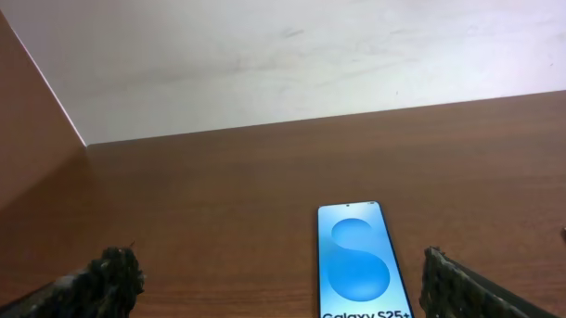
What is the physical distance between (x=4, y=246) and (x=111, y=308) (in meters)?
0.485

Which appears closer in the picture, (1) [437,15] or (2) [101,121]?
(1) [437,15]

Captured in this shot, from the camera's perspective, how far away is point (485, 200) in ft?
1.098

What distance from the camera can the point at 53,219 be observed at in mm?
456

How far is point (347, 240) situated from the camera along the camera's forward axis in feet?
1.027

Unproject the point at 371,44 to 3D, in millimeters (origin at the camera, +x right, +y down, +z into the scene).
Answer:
(160, -205, 540)

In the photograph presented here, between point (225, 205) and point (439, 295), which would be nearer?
point (439, 295)

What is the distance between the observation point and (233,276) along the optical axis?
0.999 feet

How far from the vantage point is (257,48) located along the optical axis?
0.561m

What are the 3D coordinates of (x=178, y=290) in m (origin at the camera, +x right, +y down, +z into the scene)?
(-0.104, 0.132, 0.300)

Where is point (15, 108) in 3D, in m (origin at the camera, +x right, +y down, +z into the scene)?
(-0.500, -0.095, 0.563)

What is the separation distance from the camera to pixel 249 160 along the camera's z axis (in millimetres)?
510

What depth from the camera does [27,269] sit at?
367 millimetres

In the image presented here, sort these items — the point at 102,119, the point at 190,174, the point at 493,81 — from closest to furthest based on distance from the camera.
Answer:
the point at 190,174 < the point at 493,81 < the point at 102,119

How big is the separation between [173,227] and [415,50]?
496mm

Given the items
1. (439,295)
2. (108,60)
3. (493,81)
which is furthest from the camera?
(108,60)

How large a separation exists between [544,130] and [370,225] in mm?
336

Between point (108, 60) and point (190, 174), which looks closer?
point (190, 174)

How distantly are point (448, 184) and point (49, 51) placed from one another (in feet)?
2.452

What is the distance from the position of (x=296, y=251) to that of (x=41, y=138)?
591 mm

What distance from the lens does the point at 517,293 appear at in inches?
9.45

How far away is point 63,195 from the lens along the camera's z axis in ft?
1.700

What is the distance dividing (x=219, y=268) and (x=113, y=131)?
20.14 inches
